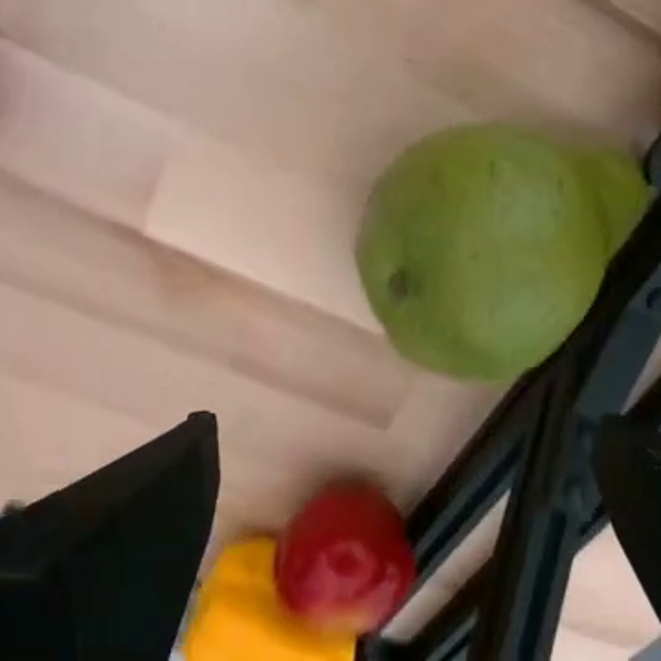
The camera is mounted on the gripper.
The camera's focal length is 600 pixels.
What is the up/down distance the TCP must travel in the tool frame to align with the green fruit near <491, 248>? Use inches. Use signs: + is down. -0.8
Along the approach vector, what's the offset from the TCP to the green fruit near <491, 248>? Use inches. 2.6
